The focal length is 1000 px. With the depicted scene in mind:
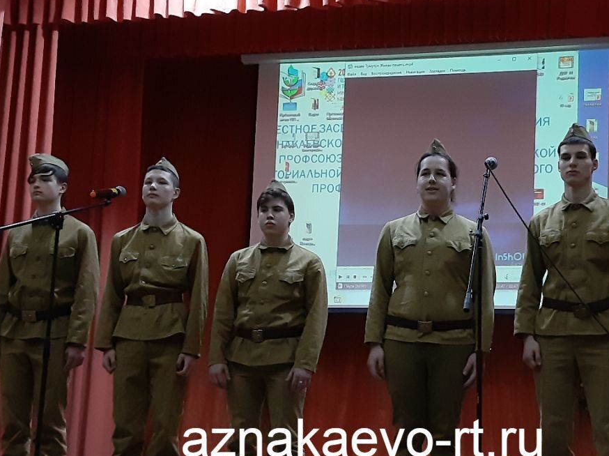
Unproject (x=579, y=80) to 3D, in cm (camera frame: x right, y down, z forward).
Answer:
(161, -86, 581)

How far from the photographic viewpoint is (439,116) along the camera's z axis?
6.08m

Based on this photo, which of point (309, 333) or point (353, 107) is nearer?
point (309, 333)

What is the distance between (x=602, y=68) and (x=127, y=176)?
302cm

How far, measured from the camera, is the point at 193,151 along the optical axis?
675 cm

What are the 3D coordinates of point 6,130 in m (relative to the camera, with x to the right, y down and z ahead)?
(-1.80, -0.59, 6.14)

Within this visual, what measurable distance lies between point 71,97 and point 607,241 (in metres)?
4.41

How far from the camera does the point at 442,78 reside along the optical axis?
6.11m

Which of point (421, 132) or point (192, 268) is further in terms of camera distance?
point (421, 132)

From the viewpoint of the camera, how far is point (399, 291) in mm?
3529

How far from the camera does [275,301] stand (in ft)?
12.5

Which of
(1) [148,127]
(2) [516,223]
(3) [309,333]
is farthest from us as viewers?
(1) [148,127]

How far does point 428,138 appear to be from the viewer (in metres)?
6.08

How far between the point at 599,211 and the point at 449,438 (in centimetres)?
93

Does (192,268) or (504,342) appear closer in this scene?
(192,268)

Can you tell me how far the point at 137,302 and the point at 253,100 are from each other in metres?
3.03

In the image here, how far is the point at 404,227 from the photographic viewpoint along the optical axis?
3639 millimetres

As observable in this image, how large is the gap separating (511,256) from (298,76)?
5.85ft

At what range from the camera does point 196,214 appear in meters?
6.67

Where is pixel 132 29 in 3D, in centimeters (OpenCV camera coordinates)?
(-113, -130, 667)

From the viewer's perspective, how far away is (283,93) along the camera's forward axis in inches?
251

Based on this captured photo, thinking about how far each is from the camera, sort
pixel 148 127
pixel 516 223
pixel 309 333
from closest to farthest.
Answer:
pixel 309 333 → pixel 516 223 → pixel 148 127

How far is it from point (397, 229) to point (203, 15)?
3122mm
